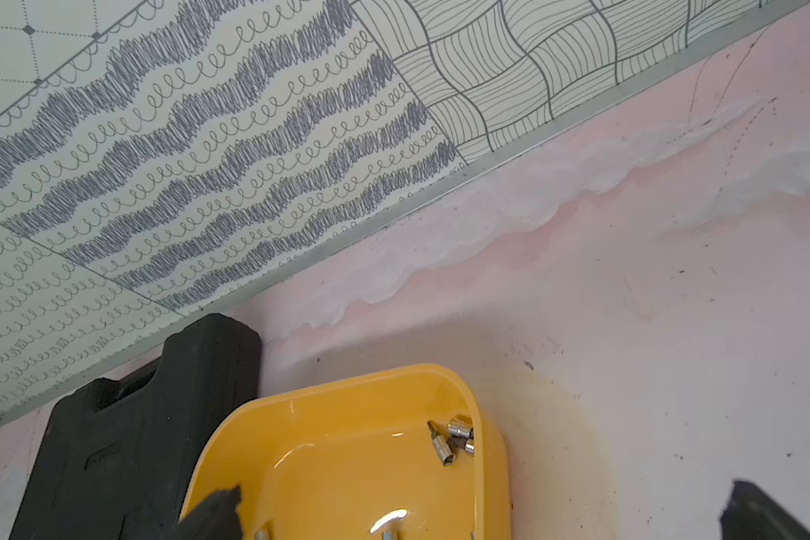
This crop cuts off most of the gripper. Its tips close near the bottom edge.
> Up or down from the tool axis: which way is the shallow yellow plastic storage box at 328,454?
Down.
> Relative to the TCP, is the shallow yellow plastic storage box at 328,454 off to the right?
No
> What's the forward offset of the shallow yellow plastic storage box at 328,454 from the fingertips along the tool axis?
Approx. 22cm.
